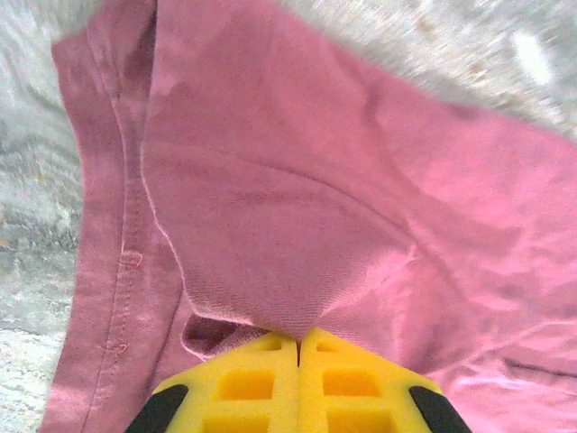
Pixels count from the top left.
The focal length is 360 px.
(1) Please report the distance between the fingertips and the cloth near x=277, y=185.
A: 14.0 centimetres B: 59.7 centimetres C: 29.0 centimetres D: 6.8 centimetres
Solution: D: 6.8 centimetres
